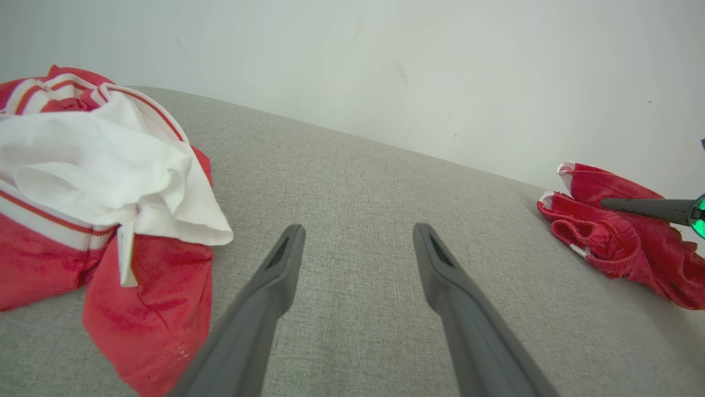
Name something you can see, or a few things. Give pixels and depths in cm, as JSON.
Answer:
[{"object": "jersey", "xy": [82, 165], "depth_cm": 12.4}, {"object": "shorts", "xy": [611, 242], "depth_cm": 26.9}]

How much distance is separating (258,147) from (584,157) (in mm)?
744

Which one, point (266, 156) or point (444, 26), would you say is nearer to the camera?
point (266, 156)

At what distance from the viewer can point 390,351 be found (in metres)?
0.16

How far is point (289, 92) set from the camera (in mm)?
546

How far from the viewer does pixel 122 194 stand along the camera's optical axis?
12.1 cm

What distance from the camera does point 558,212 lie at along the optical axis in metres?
0.32

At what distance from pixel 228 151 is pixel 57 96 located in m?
0.13

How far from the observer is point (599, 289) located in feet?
0.84

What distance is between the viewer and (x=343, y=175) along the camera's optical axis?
28.8 centimetres

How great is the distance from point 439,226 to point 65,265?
0.26 meters

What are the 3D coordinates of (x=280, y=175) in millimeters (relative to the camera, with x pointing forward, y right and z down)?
(259, -68, -15)

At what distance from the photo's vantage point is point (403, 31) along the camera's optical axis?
19.17 inches

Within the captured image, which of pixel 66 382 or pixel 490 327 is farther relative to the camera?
pixel 66 382

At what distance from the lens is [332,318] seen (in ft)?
0.54

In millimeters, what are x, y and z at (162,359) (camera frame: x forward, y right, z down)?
(115, -83, 74)

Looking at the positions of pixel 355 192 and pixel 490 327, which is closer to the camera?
pixel 490 327

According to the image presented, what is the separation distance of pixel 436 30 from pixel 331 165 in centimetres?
36.7
